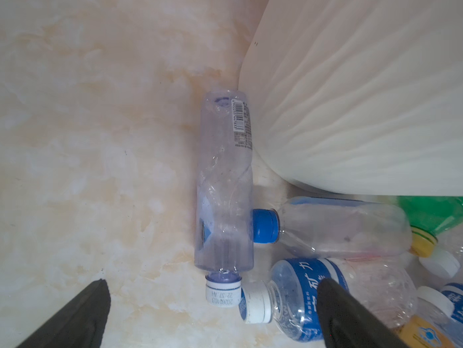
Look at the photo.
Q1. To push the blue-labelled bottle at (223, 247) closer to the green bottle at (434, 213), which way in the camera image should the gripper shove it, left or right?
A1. right

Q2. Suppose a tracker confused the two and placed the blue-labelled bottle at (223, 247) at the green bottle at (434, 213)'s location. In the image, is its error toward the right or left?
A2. right

